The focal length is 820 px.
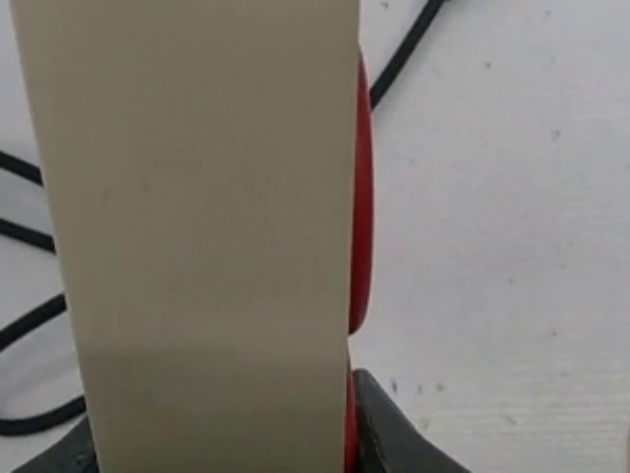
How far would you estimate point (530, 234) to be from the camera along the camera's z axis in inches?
13.87

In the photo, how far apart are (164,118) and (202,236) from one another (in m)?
0.012

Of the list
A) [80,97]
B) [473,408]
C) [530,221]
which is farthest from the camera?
[530,221]

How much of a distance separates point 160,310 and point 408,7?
0.335 m

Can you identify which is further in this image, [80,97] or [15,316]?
[15,316]

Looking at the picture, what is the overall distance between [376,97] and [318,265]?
293 millimetres

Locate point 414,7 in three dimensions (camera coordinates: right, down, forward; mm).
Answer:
(47, -109, 391)

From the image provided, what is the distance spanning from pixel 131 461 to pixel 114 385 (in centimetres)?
1.2

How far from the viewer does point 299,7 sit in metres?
0.069

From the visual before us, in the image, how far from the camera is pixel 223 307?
3.28 inches

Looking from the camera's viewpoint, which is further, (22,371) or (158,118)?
(22,371)

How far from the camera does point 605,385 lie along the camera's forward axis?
330 mm

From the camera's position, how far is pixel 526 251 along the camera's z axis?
0.350 metres

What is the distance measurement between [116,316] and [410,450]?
4.3 centimetres

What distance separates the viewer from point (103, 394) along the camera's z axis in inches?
3.45

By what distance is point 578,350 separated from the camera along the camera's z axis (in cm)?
33.6

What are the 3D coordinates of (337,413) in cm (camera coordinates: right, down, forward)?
(0.2, 2.0, 9.2)

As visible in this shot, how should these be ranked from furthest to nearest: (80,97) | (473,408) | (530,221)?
1. (530,221)
2. (473,408)
3. (80,97)

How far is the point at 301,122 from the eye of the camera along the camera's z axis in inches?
2.90

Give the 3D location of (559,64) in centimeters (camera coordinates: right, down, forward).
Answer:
(11.2, -7.9, 37.9)

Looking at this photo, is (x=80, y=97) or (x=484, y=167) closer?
(x=80, y=97)

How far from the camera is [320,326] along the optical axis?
0.280 ft

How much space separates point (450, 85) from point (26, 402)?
0.232 metres
